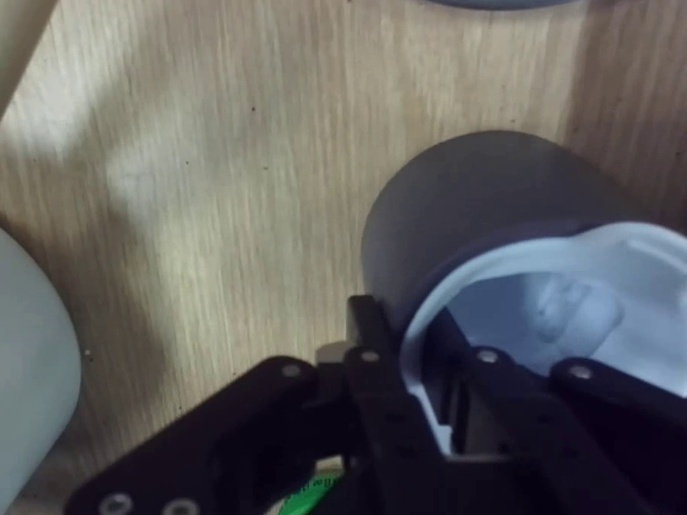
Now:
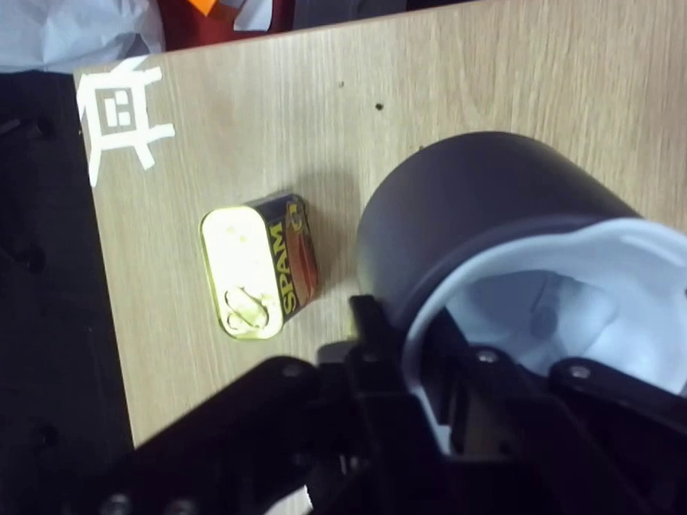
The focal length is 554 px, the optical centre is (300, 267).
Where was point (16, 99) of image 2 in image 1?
out of view
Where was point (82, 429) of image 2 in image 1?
out of view
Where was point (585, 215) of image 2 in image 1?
moved
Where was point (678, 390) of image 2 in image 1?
moved
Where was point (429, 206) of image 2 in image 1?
moved
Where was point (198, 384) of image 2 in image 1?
out of view
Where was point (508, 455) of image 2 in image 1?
on the gripper
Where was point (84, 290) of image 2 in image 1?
out of view
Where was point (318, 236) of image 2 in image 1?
out of view
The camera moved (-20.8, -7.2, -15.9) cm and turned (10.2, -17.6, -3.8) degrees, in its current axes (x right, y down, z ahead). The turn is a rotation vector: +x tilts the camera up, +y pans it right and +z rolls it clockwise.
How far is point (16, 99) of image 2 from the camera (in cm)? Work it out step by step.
In image 1: out of view, so can't triangulate
Depth ≈ 159.2 cm
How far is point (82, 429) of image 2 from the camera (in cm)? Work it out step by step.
In image 1: out of view, so can't triangulate
Depth ≈ 181.3 cm
